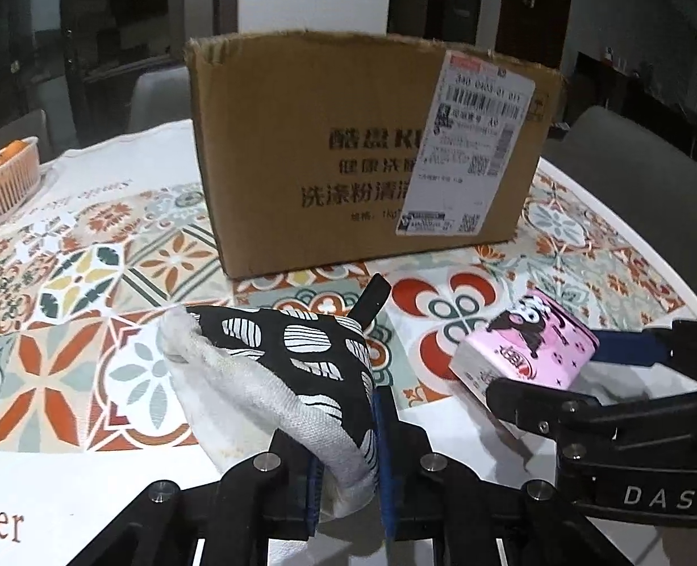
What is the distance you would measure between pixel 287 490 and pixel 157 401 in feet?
0.395

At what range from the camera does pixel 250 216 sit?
191 millimetres

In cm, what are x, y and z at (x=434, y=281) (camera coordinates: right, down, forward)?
(5.9, -0.2, 23.4)

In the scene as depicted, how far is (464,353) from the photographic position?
150 mm

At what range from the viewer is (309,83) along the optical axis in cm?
15.0

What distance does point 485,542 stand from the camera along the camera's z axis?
0.048 m

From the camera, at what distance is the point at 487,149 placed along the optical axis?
20.5cm

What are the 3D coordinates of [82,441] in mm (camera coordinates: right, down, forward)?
(-138, 79, 128)

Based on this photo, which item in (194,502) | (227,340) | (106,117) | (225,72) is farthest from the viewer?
(106,117)

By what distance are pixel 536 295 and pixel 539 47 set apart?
2.816 m

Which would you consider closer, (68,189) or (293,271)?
(293,271)

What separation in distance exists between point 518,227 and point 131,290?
0.333 meters

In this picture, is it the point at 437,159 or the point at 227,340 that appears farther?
the point at 437,159

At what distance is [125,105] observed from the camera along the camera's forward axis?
7.968ft

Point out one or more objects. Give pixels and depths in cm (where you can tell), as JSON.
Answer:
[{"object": "cardboard box", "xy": [354, 149], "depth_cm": 18.2}, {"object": "bench", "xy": [41, 490]}, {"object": "pack", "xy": [524, 359], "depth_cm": 13.7}, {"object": "black-and-white patterned mitt", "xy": [291, 370], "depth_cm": 10.4}]

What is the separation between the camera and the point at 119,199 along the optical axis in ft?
1.039

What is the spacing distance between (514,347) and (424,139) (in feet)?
0.411

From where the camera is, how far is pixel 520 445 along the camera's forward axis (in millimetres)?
146
